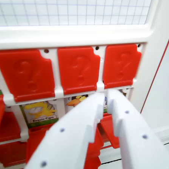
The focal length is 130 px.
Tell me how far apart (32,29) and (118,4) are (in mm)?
48

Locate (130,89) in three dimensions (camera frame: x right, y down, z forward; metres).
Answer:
(0.041, 0.005, 0.115)

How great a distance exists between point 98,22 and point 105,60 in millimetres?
25

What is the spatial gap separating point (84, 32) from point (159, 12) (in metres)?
0.047

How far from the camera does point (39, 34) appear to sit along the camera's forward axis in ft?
0.225

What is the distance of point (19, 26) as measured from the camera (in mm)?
66

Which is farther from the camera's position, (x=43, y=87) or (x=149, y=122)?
(x=149, y=122)

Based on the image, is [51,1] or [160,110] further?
[160,110]

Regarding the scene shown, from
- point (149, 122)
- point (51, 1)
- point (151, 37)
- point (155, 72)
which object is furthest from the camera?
point (149, 122)

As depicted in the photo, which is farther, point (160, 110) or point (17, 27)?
point (160, 110)

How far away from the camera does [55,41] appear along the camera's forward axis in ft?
0.233

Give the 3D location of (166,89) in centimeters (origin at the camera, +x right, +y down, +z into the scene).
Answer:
(11.1, 0.7, 17.1)

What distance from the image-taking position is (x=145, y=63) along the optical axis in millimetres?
96

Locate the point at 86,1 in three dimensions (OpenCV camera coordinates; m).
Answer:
(0.001, -0.043, 0.066)

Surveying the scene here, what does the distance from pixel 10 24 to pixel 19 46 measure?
1.1 cm

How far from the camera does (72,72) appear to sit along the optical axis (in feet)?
0.282

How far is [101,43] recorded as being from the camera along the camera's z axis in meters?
0.077

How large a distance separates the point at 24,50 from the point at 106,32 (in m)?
0.047

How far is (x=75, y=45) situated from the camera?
7.5 cm

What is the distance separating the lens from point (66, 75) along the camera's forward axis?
8.6 cm

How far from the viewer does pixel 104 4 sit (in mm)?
68

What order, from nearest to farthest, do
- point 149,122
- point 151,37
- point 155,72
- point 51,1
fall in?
point 51,1 → point 151,37 → point 155,72 → point 149,122

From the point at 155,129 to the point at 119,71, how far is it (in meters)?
0.139
